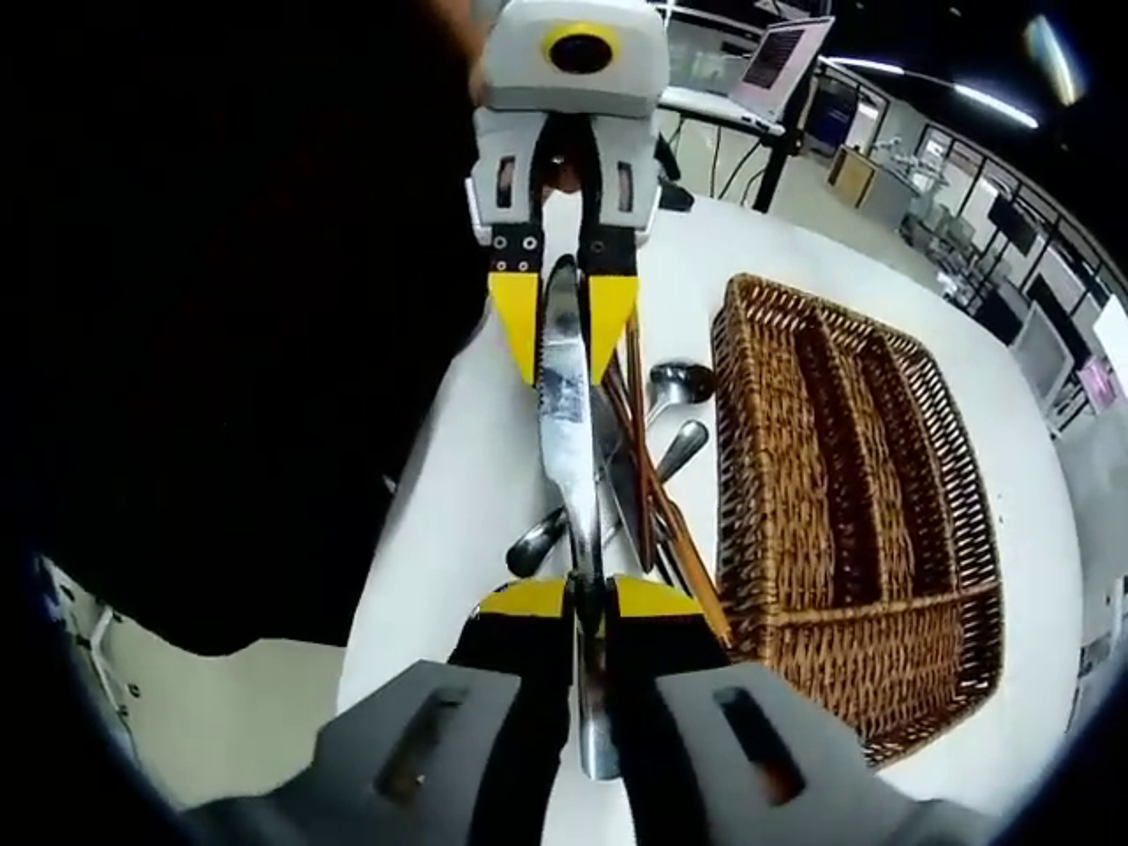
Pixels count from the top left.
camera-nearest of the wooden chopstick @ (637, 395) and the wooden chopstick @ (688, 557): the wooden chopstick @ (688, 557)
